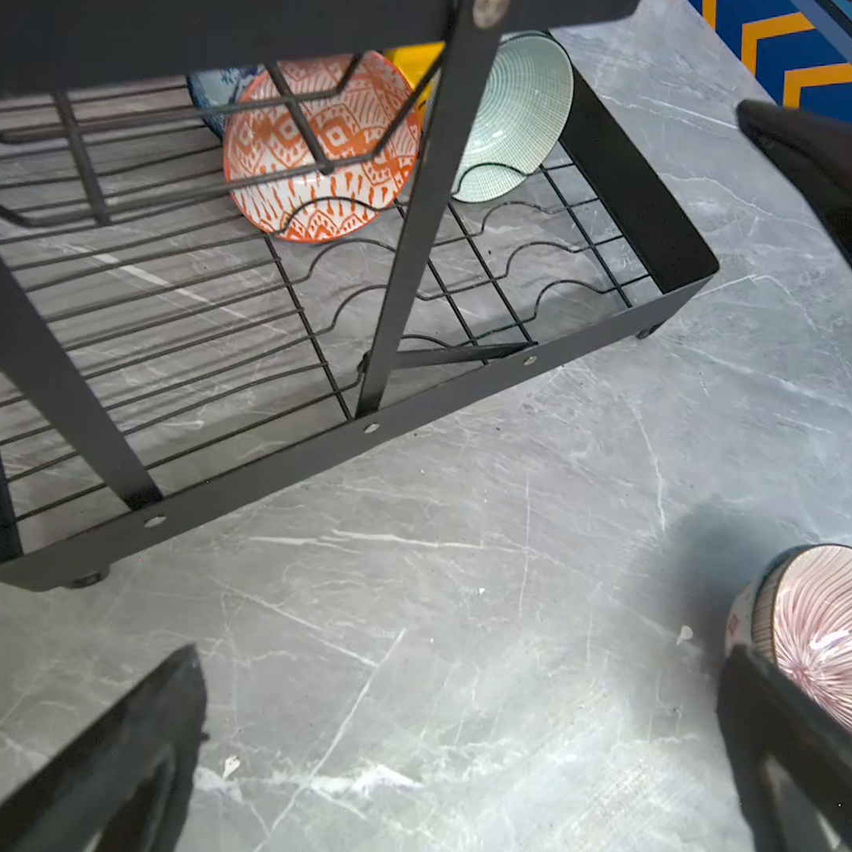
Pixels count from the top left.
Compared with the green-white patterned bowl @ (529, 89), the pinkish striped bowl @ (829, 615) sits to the right in the photo.
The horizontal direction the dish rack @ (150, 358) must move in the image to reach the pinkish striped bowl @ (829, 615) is right.
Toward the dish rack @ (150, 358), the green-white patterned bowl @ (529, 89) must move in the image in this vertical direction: down.
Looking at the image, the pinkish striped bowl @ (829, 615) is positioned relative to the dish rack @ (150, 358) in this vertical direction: down.
